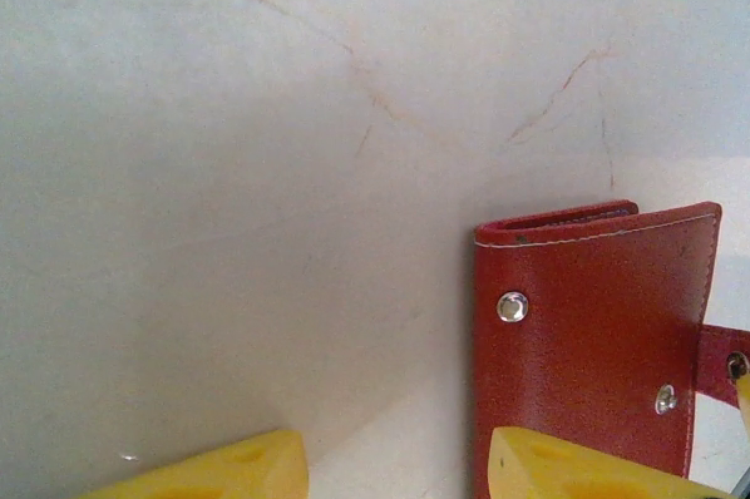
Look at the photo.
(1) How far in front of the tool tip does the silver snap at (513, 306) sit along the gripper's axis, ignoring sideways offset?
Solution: 20 millimetres.
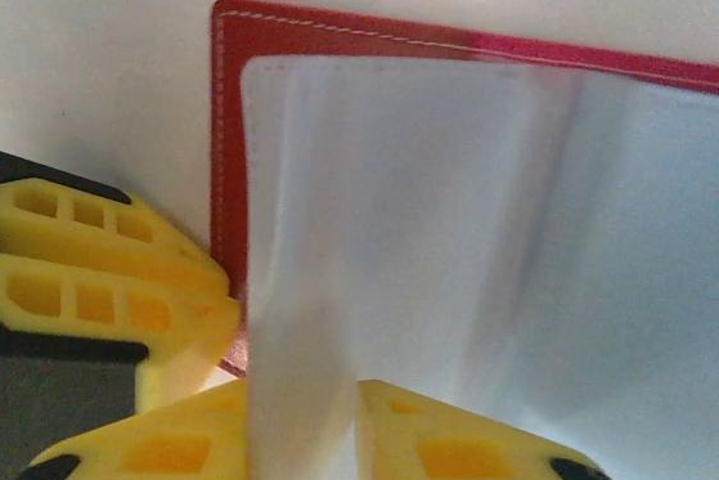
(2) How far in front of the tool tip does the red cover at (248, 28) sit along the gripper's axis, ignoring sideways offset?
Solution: 56 millimetres.
